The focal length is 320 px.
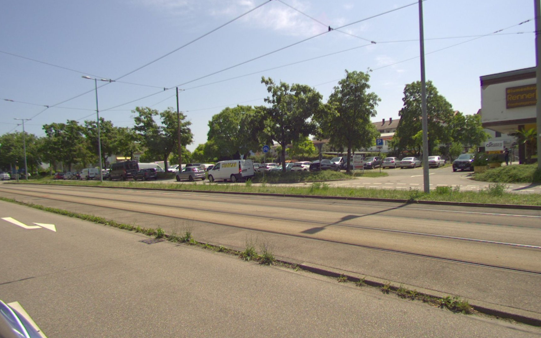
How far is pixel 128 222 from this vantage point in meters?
9.42

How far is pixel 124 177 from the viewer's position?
42.1m

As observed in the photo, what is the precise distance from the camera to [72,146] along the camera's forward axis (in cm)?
6824

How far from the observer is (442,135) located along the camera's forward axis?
48.6 m

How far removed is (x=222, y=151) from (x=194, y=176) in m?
30.2

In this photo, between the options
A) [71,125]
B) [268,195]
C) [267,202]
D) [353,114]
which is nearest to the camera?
[267,202]

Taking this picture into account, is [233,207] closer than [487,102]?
Yes

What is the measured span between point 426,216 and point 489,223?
1463 mm

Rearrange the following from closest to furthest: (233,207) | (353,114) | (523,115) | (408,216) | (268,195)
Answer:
(408,216), (233,207), (268,195), (523,115), (353,114)

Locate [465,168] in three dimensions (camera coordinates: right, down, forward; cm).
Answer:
(1702, -3, 2759)

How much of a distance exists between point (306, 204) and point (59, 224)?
26.7 feet

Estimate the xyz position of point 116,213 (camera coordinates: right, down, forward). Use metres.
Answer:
(-5.76, 1.60, 11.84)

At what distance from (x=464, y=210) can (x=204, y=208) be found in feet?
27.7

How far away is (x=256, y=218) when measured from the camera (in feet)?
30.3

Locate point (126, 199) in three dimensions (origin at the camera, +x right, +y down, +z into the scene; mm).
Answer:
(-7812, 1613, 17247)

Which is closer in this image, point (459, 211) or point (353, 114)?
point (459, 211)

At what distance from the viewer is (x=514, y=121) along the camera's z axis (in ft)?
72.7

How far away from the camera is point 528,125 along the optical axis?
2318cm

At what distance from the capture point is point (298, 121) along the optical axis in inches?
1047

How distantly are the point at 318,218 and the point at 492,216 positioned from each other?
422 cm

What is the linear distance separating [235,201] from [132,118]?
109 ft

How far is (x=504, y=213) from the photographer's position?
7990 mm

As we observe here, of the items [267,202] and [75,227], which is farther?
[267,202]
